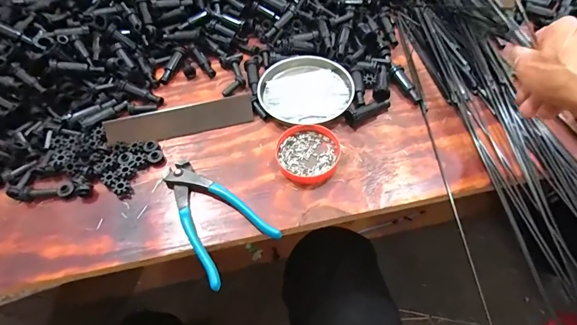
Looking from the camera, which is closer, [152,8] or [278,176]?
[278,176]

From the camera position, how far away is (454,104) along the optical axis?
0.476m

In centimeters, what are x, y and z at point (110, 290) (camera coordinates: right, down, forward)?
(-54.5, 39.5, 112.5)

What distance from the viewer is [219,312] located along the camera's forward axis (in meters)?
1.176

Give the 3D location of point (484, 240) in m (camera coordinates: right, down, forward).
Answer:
(0.630, 0.248, 1.088)

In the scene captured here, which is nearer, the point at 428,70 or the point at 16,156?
the point at 16,156

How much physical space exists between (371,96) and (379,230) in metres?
0.798

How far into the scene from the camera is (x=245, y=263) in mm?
1183

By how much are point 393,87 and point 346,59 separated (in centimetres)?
8.2

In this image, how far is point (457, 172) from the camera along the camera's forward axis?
0.422 meters

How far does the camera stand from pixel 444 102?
0.485 m

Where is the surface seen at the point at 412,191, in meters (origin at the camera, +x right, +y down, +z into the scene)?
(0.148, 0.034, 0.408)

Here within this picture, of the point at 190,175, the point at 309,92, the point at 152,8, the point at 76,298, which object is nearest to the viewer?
the point at 190,175

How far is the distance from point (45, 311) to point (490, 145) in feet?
3.934

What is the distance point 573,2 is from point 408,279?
0.859m

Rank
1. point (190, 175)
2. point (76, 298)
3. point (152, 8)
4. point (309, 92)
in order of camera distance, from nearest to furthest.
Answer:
point (190, 175), point (309, 92), point (152, 8), point (76, 298)

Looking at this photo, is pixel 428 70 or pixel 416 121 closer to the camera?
pixel 416 121

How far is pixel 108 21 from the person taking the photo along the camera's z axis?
0.545m

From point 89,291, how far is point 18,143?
2.675 feet

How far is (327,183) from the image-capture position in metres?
0.422

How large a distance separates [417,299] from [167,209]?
0.941 metres

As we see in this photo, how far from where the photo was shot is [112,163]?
452 mm

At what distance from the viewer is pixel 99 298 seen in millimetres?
1115
